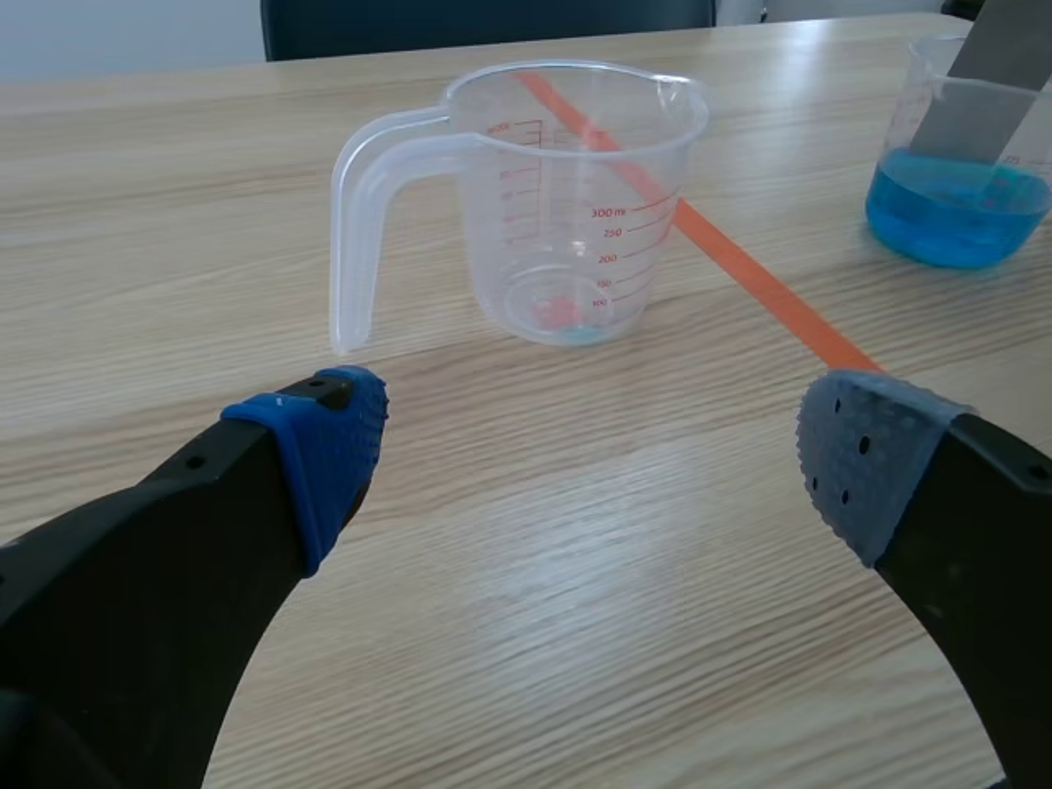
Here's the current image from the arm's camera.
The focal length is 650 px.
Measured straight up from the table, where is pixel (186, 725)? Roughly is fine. 8 cm
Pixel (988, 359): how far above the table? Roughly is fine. 0 cm
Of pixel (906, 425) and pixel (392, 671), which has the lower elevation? pixel (392, 671)
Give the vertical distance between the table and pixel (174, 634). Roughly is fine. 9 cm
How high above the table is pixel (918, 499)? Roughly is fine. 9 cm
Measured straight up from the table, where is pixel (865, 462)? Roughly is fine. 9 cm
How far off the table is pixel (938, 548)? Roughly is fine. 9 cm
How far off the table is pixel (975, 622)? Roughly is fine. 9 cm
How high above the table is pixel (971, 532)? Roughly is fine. 10 cm
